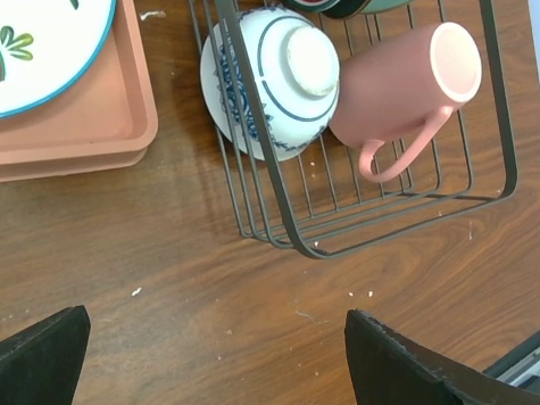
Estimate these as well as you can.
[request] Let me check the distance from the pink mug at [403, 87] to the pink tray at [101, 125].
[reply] Looks like 21.8 centimeters.
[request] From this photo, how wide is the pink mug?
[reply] About 8.6 centimeters across.
